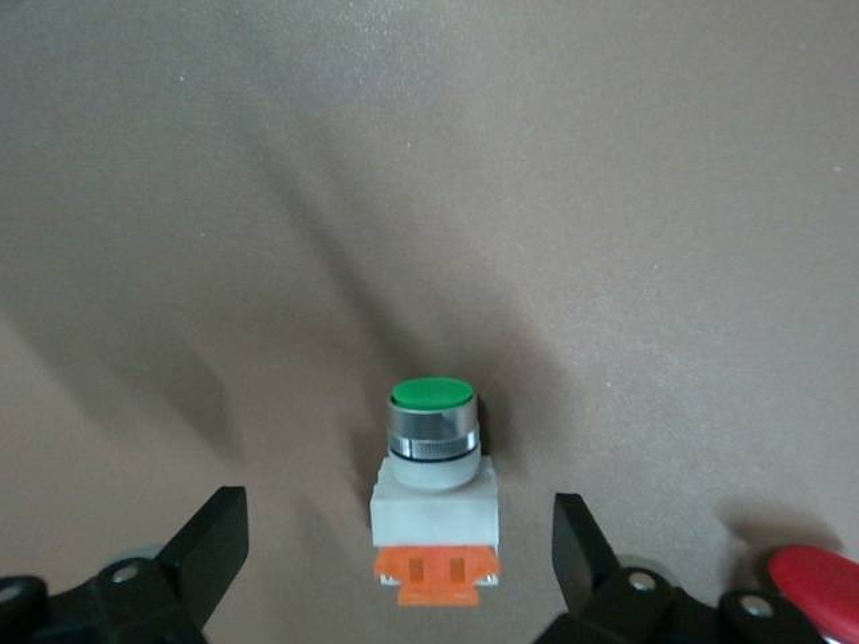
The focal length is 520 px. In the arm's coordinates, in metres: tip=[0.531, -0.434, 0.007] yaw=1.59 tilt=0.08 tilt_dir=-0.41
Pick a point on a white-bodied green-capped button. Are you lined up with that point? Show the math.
White-bodied green-capped button: at (434, 503)
Spot straight below the gripper: (401, 524)
Offset right in the picture ~ 0.011 m
Offset up in the picture ~ 0.016 m
Picture right, in the arm's axes = (cos(yaw), sin(yaw)) = (cos(1.59), sin(1.59)) = (-0.019, 1.000)
Picture up, in the arm's axes = (-sin(yaw), cos(yaw)) = (-1.000, -0.019)
Move = offset right * picture right + offset up * picture up = 0.011 * (-0.019, 1.000) + 0.016 * (-1.000, -0.019) = (-0.016, 0.011) m
Goal = tip + move = (0.531, -0.434) + (-0.016, 0.011) = (0.515, -0.423) m
Length of the move = sqrt((-0.016)**2 + 0.011**2) = 0.019 m
Lined up (within 0.02 m)? 0.019 < 0.02, so yes
